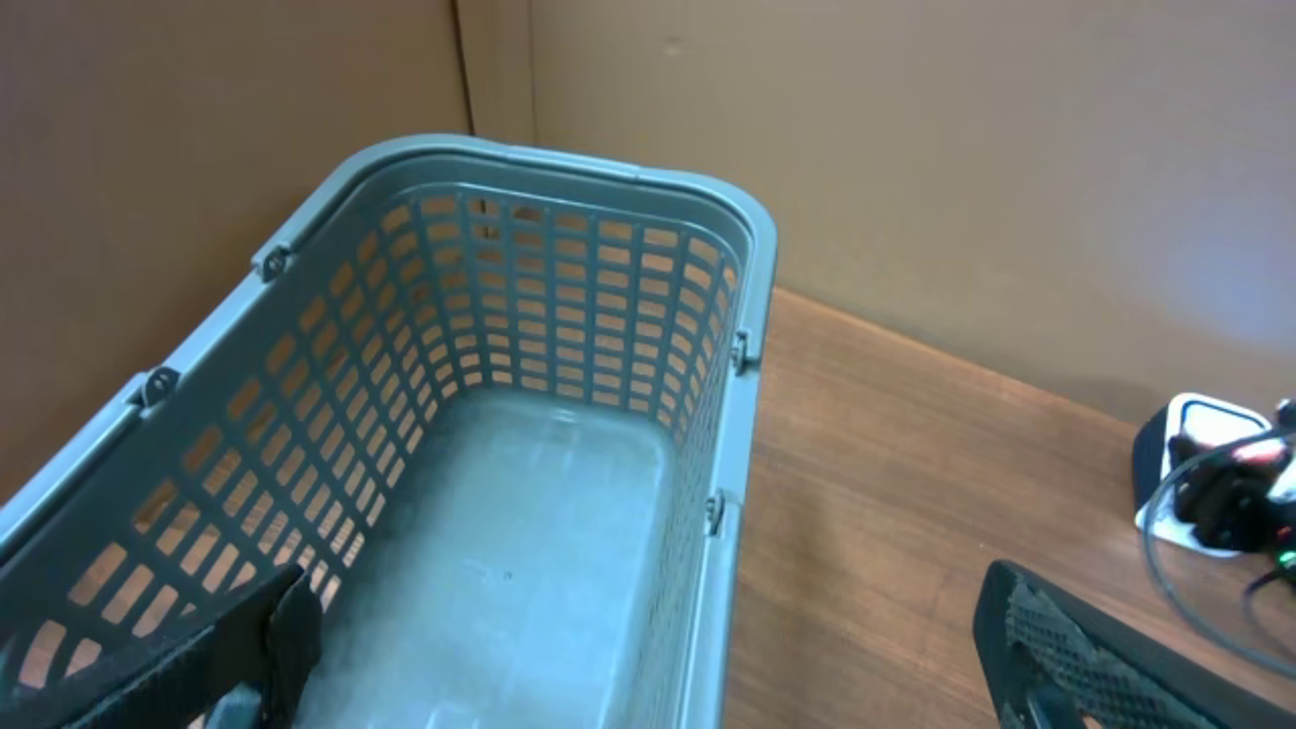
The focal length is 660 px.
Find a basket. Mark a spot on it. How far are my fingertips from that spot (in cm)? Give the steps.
Where the fingertips would meet: pixel (643, 599), depth: about 9.5 cm
Basket: pixel (442, 422), depth: about 61.3 cm
Ahead = object depth - fingertip depth = 61.3 - 9.5 = 51.8 cm
Right of the fingertips: about -19.3 cm
Down from the fingertips: about 1.8 cm
Straight-line distance = sqrt(ahead^2 + right^2 + down^2) = sqrt(51.8^2 + (-19.3)^2 + 1.8^2) = 55.3 cm
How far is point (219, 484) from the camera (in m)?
0.373
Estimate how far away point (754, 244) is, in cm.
42.7
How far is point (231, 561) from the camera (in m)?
0.393
